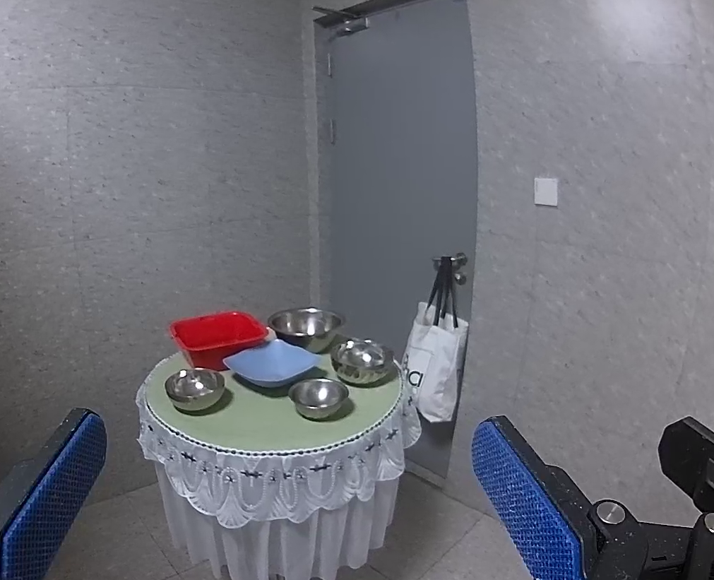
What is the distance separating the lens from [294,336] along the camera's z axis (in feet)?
3.58

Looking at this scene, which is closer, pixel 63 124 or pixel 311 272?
pixel 63 124

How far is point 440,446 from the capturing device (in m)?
1.92

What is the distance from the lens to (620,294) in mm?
1224

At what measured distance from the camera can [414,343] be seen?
174.1 centimetres

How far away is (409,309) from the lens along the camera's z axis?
1961 millimetres

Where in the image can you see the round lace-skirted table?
(272, 433)

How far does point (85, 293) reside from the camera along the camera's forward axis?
1.46m

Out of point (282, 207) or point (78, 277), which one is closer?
point (78, 277)

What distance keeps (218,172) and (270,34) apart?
2.511 feet

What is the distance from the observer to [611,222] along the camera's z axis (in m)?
1.21

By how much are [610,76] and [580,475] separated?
1.36m

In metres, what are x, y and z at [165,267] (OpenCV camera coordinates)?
(-0.796, -0.094, 1.697)

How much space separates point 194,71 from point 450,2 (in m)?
1.12

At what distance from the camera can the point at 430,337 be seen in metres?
1.69

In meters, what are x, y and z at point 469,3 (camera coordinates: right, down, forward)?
(0.466, -1.057, 1.343)

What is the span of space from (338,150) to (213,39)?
816 mm

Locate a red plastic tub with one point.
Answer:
[217, 338]

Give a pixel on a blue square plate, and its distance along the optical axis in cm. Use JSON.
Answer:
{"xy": [270, 366], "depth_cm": 96.9}

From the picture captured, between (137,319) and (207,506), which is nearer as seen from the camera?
(207,506)
